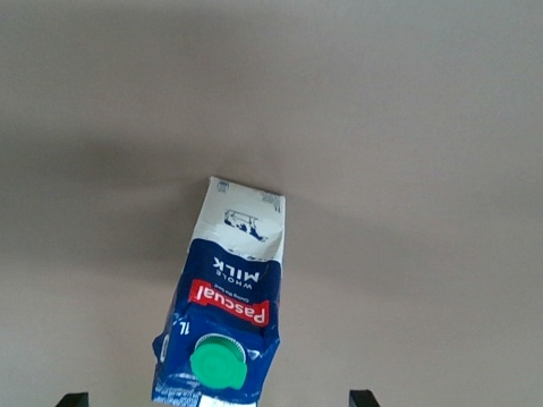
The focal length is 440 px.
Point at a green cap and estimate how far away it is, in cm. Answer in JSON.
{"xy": [219, 356], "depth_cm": 26.3}
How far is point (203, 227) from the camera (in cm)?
34.4
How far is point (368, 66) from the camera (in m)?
0.366
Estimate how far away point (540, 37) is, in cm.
35.0
